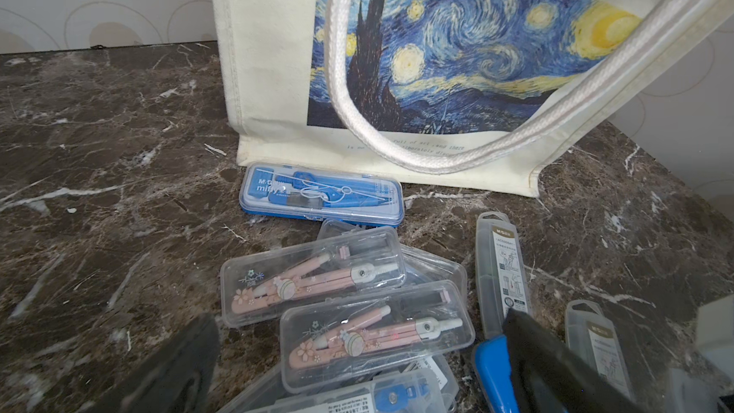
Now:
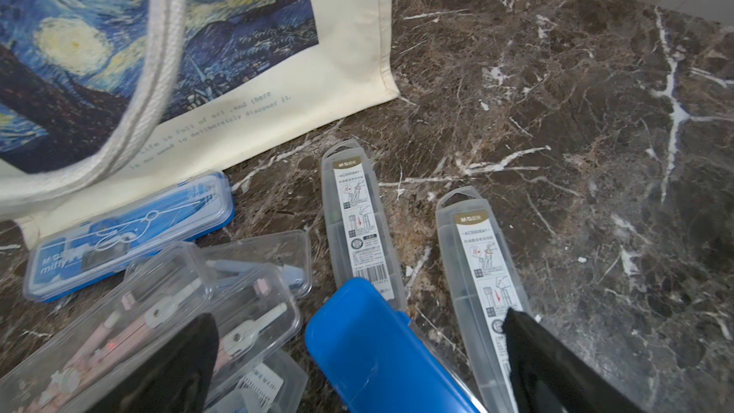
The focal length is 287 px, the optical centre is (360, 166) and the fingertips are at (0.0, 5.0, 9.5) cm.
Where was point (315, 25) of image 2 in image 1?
[524, 122]
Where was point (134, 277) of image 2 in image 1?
[350, 236]
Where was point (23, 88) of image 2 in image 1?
[365, 73]
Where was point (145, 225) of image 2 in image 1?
[340, 195]
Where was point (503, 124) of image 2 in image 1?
[619, 266]
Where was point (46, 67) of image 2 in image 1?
[386, 68]
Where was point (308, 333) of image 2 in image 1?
[481, 355]
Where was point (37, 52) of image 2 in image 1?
[390, 58]
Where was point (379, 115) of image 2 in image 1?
[519, 204]
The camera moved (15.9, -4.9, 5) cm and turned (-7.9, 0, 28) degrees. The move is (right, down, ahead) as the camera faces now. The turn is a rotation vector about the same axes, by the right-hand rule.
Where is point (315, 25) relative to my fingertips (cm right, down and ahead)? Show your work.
In image 1: (524, 122)
Lens distortion: small
With the camera's turn undone = (524, 122) rotated by (7.9, 0, -28) degrees = (481, 5)
Disparity in x = 481 - 315 = 166 px
Pixels from centre = 481 - 360 = 121 px
Depth = (focal length * move right - pixels from centre * move ahead) / disparity = (287 * 15.9 - 121 * 5) / 166 = (4563.3 - 605) / 166 = 3958.3 / 166 = 23.8 cm
Right of the camera: about -3.7 cm
Down from the camera: about -11.0 cm
From the fingertips = (right, down, depth) - fingertips = (-3.7, -11.0, 23.8) - (0.0, 5.0, 9.5) = (-3.7, -16.0, 14.3) cm
If I closed now, would that point be between the fingertips? no
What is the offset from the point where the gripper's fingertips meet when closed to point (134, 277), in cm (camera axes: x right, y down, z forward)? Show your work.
In image 1: (350, 236)
Lens distortion: small
With the camera's turn undone = (350, 236) rotated by (7.9, 0, -28) degrees = (374, 193)
Disparity in x = 374 - 134 = 240 px
Pixels from centre = 374 - 360 = 14 px
Depth = (focal length * move right - pixels from centre * move ahead) / disparity = (287 * 15.9 - 14 * 5) / 240 = (4563.3 - 70) / 240 = 4493.3 / 240 = 18.7 cm
Right of the camera: about -14.8 cm
Down from the camera: about 6.8 cm
From the fingertips = (right, down, depth) - fingertips = (-14.8, 6.8, 18.7) - (0.0, 5.0, 9.5) = (-14.8, 1.8, 9.2) cm
If I closed now, would that point be between the fingertips? no
